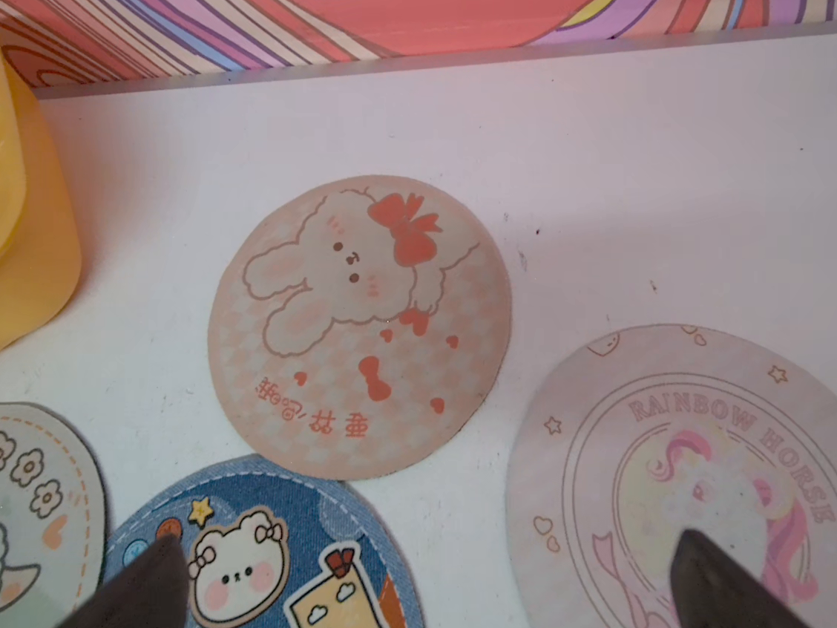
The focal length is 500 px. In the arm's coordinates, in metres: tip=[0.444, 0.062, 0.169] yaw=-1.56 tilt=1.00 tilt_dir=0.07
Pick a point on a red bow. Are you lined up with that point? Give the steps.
Red bow: at (415, 250)
Where the gripper would land if it went straight down: (468, 582)
Offset right in the image ≈ -0.029 m
Offset up in the image ≈ 0.165 m
Image right, in the arm's axes = (cos(yaw), sin(yaw)) = (cos(-1.56), sin(-1.56)) = (0.011, -1.000)
Image up, in the arm's axes = (-sin(yaw), cos(yaw)) = (1.000, 0.011)
Move = offset right · image right + offset up · image up = -0.029 · (0.011, -1.000) + 0.165 · (1.000, 0.011) = (0.165, 0.031) m
New position = tip + move = (0.444, 0.062) + (0.165, 0.031) = (0.609, 0.093) m
Length of the move = √(0.165² + 0.031²) = 0.168 m
Lined up (within 0.02 m)? 0.168 ≥ 0.02, so no
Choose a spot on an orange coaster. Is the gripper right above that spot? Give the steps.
Orange coaster: at (360, 318)
Where the gripper would land if it went straight down: (468, 582)
Offset right in the image ≈ -0.060 m
Offset up in the image ≈ 0.124 m
Image right, in the arm's axes = (cos(yaw), sin(yaw)) = (cos(-1.56), sin(-1.56)) = (0.011, -1.000)
Image up, in the arm's axes = (-sin(yaw), cos(yaw)) = (1.000, 0.011)
Move = offset right · image right + offset up · image up = -0.060 · (0.011, -1.000) + 0.124 · (1.000, 0.011) = (0.123, 0.061) m
New position = tip + move = (0.444, 0.062) + (0.123, 0.061) = (0.567, 0.123) m
Length of the move = √(0.123² + 0.061²) = 0.137 m
Lined up (within 0.02 m)? 0.137 ≥ 0.02, so no
